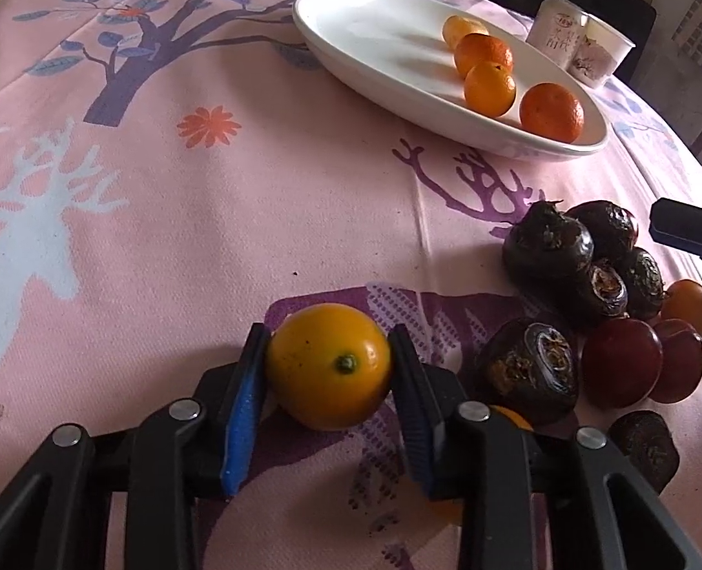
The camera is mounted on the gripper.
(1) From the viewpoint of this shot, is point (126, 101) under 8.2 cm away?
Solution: No
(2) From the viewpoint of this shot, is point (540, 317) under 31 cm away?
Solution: Yes
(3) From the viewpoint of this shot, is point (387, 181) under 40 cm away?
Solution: Yes
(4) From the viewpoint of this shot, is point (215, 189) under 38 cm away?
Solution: Yes
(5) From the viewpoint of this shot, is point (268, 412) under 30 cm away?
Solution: Yes
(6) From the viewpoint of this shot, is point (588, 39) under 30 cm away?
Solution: No
